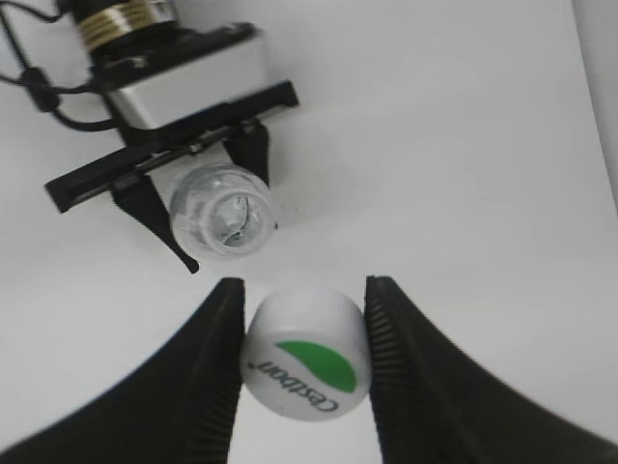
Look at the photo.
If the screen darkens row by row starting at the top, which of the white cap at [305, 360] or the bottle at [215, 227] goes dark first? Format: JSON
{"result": "the bottle"}

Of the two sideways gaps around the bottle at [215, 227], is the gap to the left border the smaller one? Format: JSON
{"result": "yes"}

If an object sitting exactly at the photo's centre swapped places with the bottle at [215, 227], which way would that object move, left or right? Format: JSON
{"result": "left"}

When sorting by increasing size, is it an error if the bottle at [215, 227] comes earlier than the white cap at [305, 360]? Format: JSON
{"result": "yes"}

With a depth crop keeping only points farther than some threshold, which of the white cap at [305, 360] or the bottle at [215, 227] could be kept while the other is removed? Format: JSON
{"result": "the bottle"}

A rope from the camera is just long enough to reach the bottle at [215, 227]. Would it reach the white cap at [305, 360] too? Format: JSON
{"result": "yes"}

